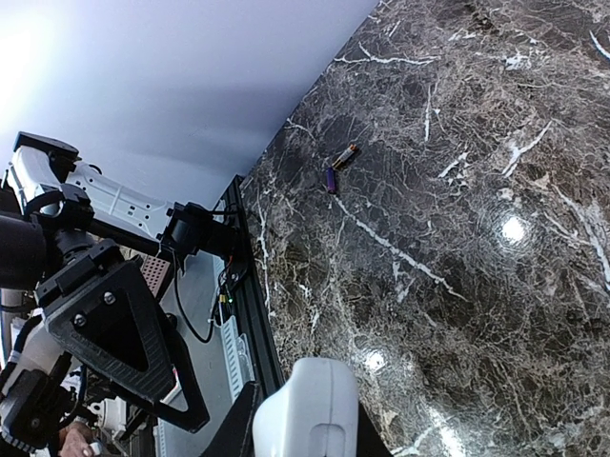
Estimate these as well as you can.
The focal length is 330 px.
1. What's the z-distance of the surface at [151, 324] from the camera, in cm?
15
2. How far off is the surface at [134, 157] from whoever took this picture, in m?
0.67
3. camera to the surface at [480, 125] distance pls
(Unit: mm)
285
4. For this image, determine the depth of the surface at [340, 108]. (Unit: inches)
20
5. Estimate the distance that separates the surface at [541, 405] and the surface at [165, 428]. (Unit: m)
0.74
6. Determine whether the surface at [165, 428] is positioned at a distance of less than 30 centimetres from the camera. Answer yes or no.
no
